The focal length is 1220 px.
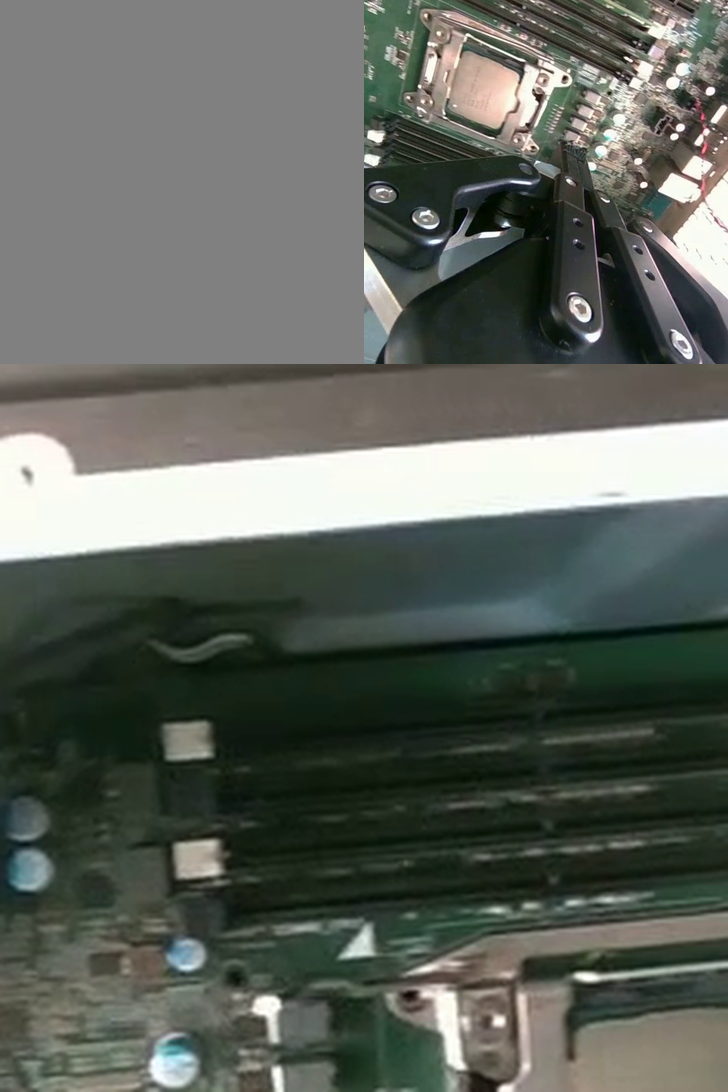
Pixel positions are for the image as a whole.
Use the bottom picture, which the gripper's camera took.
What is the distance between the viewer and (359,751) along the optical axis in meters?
0.226

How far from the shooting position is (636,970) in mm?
224

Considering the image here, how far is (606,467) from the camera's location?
0.265 ft

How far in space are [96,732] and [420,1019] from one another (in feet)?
0.263

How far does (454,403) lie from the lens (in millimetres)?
80

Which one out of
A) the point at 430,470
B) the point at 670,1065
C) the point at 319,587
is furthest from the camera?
the point at 670,1065

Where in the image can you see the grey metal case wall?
[273,424]

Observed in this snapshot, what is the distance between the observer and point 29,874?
0.707ft

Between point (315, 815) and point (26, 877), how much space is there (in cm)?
5.3

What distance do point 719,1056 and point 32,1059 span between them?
0.126 m

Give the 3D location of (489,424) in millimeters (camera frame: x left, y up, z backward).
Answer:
(-8, 20, -80)

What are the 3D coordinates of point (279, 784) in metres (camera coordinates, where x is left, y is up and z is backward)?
(0.016, -0.011, -0.223)

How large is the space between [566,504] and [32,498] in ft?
0.113

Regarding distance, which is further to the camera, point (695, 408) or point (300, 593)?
point (300, 593)

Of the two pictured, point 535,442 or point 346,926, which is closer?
point 535,442

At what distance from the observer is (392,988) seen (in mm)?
225

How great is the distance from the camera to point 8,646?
0.618 feet

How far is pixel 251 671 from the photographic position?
0.228m
